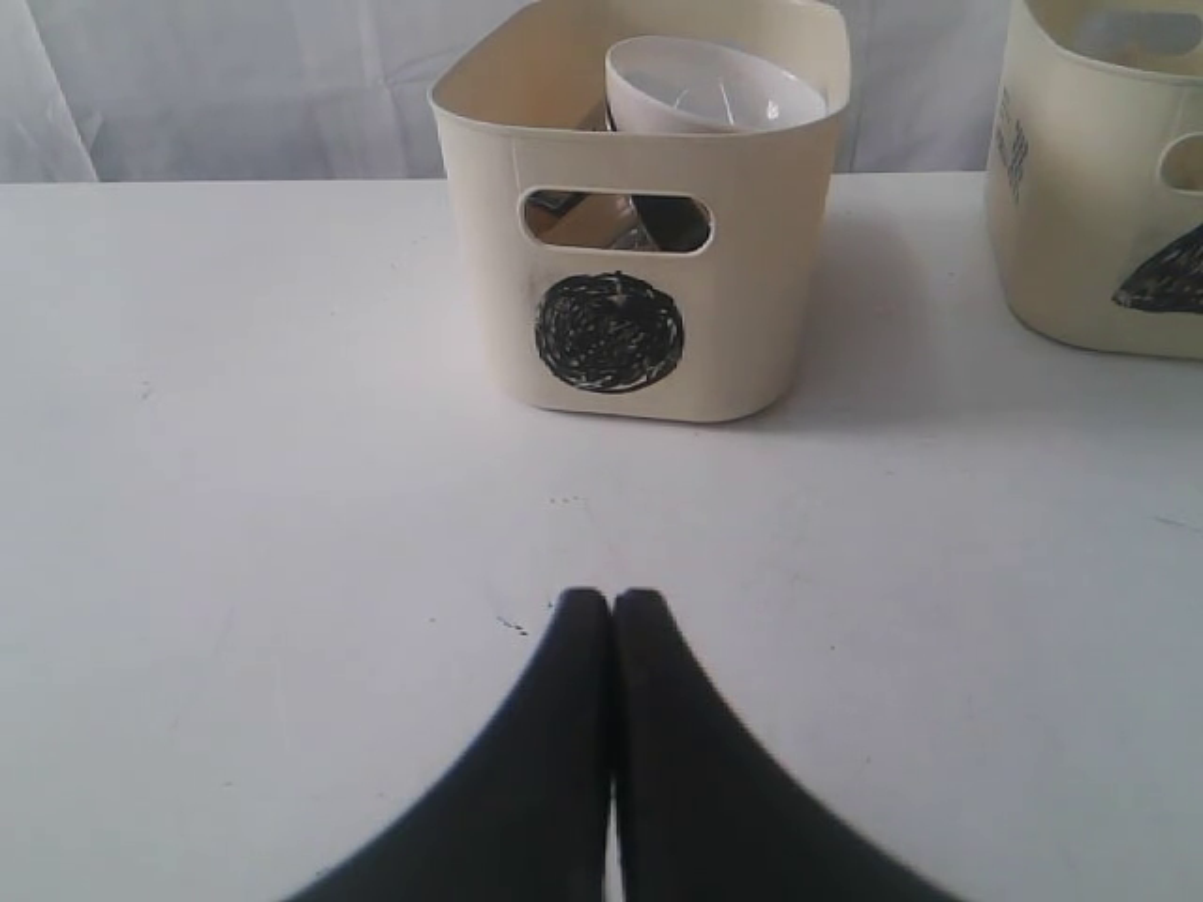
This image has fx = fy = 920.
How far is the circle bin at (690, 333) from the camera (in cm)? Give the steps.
Physical span ≈ 15.3 cm
Edges: (455, 210), (822, 210)
Span in the image = 822 − 455 = 367 px
Distance from the camera = focal length × physical span ÷ span in the image = 920 × 15.3 ÷ 367 = 38.4 cm
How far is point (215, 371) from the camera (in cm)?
49.0
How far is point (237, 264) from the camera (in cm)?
59.8
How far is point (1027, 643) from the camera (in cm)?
32.6
